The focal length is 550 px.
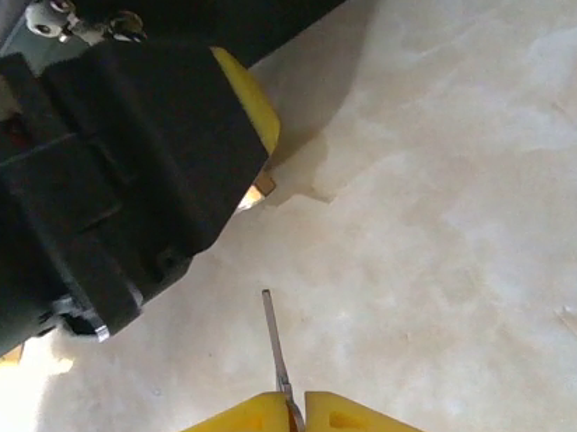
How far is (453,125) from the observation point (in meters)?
0.15

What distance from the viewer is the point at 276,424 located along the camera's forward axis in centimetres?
7.8

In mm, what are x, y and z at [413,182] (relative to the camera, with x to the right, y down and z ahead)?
(36, -10, 158)

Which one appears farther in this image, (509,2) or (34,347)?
(34,347)

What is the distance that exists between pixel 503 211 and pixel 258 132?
0.07 meters

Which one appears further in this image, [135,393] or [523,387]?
[135,393]

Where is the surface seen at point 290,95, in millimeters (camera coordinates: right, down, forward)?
(1, -44, 203)

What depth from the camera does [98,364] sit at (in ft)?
1.00

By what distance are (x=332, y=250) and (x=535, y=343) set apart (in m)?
0.07

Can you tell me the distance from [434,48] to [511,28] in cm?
2.3

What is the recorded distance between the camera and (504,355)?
133mm

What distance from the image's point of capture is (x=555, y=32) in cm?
13.1

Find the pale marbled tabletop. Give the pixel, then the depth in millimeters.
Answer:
(539, 154), 131 millimeters

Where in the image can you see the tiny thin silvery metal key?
[275,343]

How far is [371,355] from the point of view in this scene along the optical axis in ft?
0.54

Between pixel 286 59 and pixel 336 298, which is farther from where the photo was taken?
pixel 286 59

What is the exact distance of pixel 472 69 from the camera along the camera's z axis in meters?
0.15

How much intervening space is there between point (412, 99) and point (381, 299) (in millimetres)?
59

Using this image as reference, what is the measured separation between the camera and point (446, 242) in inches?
5.83
